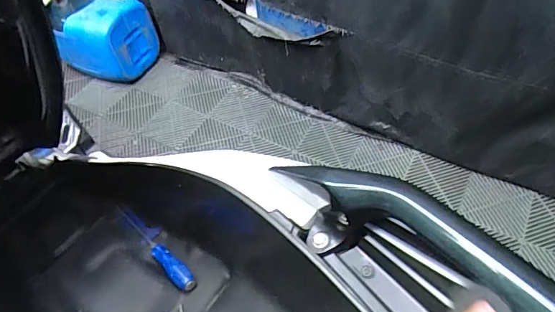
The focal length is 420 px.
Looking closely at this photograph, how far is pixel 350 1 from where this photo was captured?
1.181m

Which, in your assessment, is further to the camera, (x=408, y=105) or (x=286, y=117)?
(x=286, y=117)

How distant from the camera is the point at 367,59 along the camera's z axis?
1281 millimetres

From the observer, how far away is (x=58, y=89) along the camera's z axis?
65.3 centimetres

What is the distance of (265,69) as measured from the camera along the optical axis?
1593 mm

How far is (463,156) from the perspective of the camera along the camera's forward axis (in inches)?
53.74

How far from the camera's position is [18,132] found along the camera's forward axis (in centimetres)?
68.0

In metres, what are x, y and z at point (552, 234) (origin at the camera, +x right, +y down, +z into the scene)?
(0.861, 0.245, 1.275)

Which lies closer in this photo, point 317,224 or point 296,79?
point 317,224

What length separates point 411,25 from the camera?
44.15 inches

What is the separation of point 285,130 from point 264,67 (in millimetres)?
257

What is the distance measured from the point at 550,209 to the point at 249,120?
1.097 m

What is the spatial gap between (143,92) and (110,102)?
0.146 metres

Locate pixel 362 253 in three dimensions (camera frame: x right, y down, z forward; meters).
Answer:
(0.085, 0.096, 0.410)

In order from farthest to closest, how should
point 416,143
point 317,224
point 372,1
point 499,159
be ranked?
point 416,143 → point 499,159 → point 372,1 → point 317,224

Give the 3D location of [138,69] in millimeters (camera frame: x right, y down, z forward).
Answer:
(-629, -396, 1908)

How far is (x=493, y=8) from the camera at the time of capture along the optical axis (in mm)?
948

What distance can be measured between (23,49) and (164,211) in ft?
1.180

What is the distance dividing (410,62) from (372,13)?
18.0 cm

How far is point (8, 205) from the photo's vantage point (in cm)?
74.6

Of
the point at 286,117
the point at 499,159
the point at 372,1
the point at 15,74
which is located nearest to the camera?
the point at 15,74

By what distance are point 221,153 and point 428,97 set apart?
85.8 cm

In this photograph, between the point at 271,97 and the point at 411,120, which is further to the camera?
the point at 271,97
